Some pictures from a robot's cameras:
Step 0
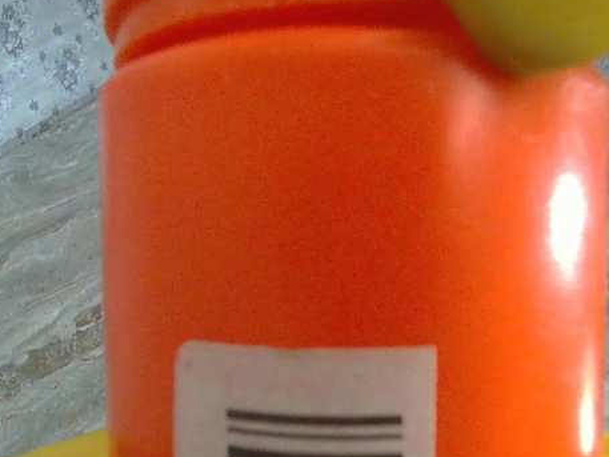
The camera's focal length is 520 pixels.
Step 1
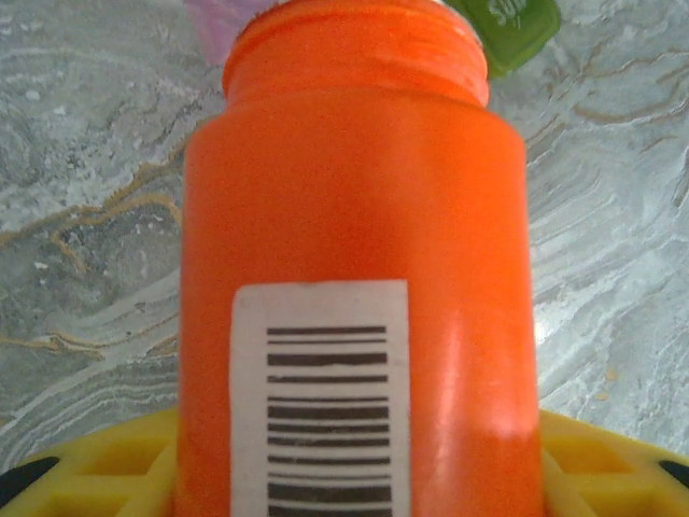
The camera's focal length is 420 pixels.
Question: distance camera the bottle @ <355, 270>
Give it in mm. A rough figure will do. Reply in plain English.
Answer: Looks like 53 mm.

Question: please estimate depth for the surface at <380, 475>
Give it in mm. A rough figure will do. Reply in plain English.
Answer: Estimated at 51 mm.

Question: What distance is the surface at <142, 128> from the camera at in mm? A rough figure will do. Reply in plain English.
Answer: Its depth is about 107 mm.

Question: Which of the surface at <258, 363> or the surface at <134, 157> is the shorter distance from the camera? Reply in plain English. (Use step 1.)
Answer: Going with the surface at <258, 363>.

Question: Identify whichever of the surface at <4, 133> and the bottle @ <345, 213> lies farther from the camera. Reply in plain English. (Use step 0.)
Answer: The surface at <4, 133> is the farther one.

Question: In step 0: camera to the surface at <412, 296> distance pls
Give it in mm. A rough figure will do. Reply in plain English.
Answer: 42 mm.

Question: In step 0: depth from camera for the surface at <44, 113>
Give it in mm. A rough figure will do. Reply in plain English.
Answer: Looks like 613 mm.

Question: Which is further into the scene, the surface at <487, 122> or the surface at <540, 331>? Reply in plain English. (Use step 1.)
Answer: The surface at <540, 331> is the more distant one.

